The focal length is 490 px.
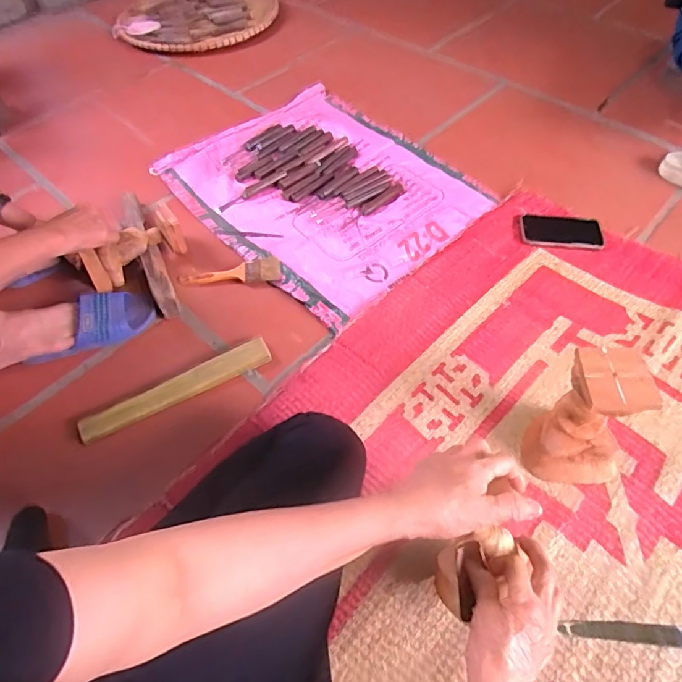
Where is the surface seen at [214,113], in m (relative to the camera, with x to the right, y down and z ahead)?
(-0.304, -0.552, 1.137)

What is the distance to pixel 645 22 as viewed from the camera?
4.218ft

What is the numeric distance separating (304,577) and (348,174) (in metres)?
0.802

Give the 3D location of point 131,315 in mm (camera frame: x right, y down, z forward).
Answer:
(-338, -45, 796)

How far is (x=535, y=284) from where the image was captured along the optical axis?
0.826 m

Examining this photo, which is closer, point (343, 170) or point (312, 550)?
point (312, 550)

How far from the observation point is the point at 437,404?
0.719 metres

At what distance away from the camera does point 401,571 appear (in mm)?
608

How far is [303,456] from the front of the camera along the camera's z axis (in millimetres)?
580

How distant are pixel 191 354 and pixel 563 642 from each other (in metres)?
0.601

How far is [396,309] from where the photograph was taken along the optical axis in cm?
81.2

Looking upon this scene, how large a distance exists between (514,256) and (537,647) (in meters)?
0.616

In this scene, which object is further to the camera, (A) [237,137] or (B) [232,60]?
(B) [232,60]

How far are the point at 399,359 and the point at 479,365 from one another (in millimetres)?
123

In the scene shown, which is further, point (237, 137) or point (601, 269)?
point (237, 137)

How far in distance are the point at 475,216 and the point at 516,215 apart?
76mm

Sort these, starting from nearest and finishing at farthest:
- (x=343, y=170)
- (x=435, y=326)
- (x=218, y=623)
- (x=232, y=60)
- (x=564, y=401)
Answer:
(x=218, y=623) → (x=564, y=401) → (x=435, y=326) → (x=343, y=170) → (x=232, y=60)

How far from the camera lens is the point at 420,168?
101.1 centimetres

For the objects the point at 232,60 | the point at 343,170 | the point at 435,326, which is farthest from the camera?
the point at 232,60

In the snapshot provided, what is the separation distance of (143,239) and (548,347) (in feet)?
2.263

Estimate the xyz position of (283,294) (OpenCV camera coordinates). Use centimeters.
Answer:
(-9.8, -8.2, 83.4)

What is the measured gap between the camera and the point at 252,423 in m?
0.719

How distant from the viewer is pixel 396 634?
0.577 metres
